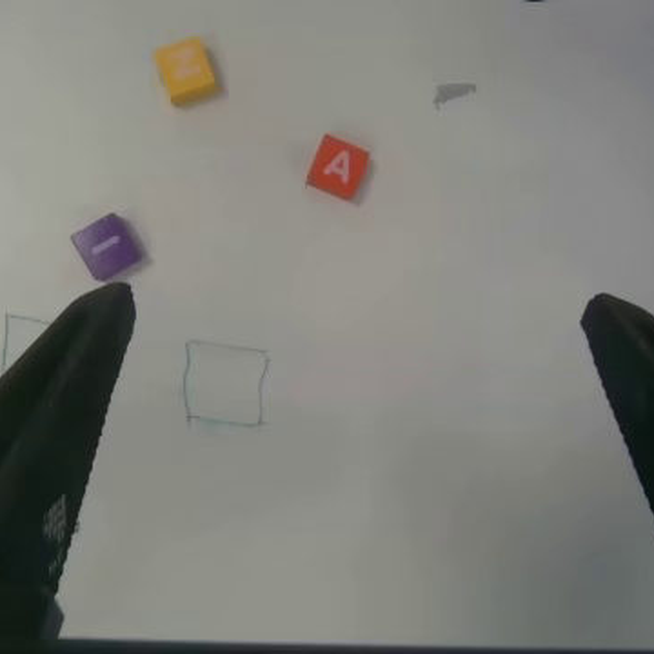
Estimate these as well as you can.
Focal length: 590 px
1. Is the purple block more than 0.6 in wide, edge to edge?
Yes
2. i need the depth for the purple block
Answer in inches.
Approximately 13.6 in
